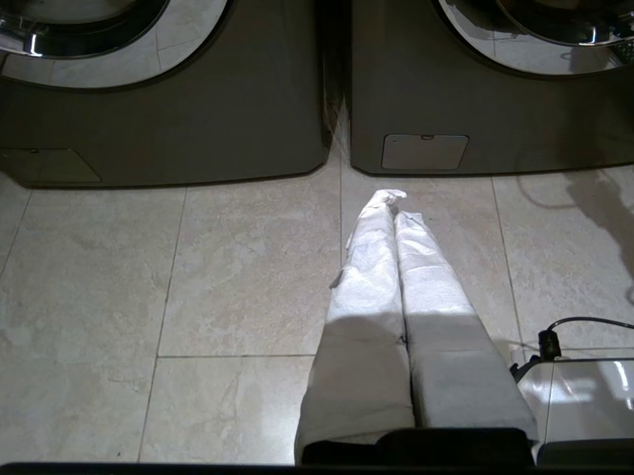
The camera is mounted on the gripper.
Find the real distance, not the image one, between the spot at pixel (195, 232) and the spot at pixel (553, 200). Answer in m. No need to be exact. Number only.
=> 0.81
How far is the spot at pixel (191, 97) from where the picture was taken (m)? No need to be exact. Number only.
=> 0.77
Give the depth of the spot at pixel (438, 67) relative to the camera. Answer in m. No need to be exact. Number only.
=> 0.69
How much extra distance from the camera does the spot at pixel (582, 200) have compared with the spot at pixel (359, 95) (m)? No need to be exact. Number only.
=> 0.13
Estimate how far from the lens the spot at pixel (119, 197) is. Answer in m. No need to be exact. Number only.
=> 1.04
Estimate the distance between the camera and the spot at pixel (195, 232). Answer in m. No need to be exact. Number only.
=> 0.98
